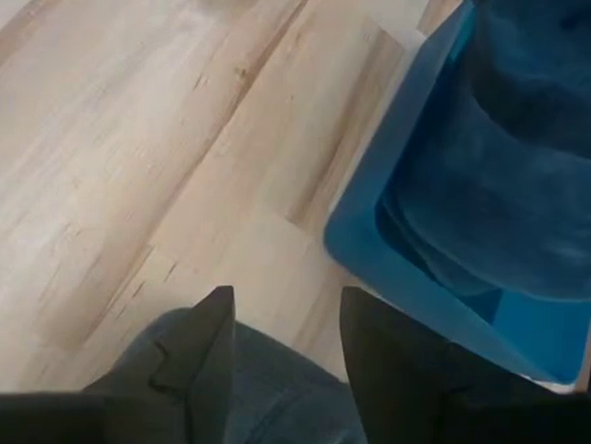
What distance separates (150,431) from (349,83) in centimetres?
34.5

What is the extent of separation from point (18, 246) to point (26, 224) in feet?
0.041

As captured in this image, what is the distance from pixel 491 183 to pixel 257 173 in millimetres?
143

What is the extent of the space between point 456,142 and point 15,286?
26.6cm

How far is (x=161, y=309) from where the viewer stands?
24.8cm

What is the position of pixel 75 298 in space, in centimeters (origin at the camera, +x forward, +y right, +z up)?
(22.8, -12.2, -4.2)

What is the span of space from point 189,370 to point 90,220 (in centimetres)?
20.8

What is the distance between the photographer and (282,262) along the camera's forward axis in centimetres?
29.2

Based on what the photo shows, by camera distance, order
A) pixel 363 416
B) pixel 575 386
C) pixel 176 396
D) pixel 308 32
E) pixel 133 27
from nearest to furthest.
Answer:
pixel 176 396, pixel 363 416, pixel 133 27, pixel 308 32, pixel 575 386

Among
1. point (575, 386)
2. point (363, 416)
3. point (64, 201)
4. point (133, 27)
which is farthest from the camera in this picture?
point (575, 386)

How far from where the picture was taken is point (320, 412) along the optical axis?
270 millimetres

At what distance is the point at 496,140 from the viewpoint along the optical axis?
0.858ft

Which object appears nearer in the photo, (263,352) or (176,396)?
(176,396)

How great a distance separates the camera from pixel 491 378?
0.217 ft

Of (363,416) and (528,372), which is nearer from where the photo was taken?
(363,416)

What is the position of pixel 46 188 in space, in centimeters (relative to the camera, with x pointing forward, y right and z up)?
(23.2, -14.2, 1.9)

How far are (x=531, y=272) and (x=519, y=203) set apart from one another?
4.1cm

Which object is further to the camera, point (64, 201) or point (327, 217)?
point (327, 217)

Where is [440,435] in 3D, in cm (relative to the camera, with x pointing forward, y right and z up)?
(6.4, 2.1, -3.1)

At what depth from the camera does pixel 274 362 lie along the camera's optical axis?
0.265 metres

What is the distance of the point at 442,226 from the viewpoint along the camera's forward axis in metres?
0.283

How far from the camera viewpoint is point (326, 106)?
13.33 inches

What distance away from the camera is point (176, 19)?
0.295 m
